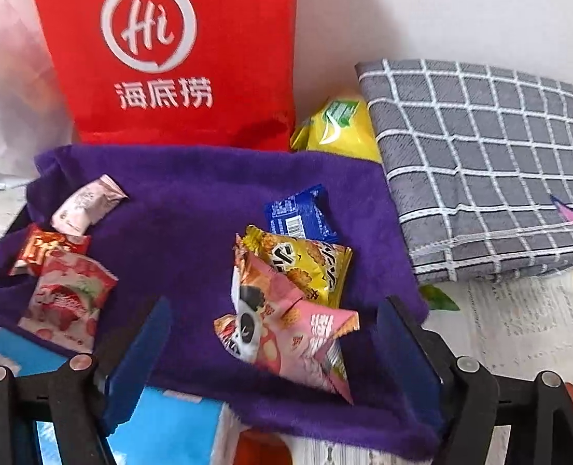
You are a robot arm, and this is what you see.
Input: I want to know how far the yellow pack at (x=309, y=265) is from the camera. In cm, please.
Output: 18.8 centimeters
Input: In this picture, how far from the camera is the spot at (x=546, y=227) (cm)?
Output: 22.9 centimeters
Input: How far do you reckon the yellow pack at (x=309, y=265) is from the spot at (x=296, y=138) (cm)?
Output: 15.0 centimeters
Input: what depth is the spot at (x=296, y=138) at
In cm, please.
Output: 29.3 centimeters
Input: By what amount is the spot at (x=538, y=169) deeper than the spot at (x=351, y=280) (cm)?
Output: 3.9 centimeters
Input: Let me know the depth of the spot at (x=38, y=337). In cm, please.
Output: 16.9 centimeters
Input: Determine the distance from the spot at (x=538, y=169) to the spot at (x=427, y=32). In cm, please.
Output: 19.7 centimeters
